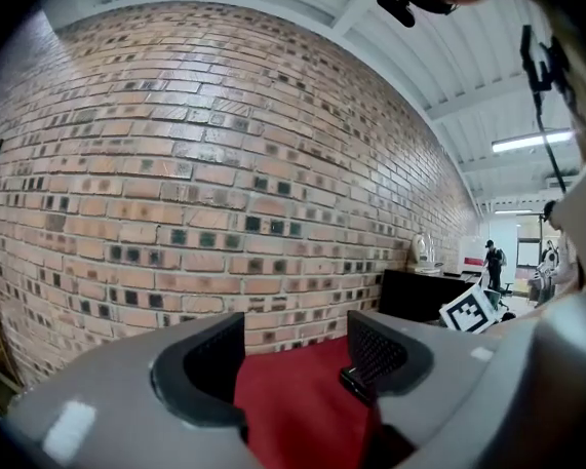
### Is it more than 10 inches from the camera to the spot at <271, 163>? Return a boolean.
True

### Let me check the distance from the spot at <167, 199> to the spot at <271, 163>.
12.4 inches.

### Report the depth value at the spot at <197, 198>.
14.5 inches.

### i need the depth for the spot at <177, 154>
13.4 inches.

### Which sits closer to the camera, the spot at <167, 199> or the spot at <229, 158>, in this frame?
The spot at <167, 199>.

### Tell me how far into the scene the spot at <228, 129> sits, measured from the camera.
15.8 inches.

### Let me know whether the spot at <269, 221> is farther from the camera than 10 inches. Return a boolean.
True

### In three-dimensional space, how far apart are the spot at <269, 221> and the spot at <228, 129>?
12.2 inches.

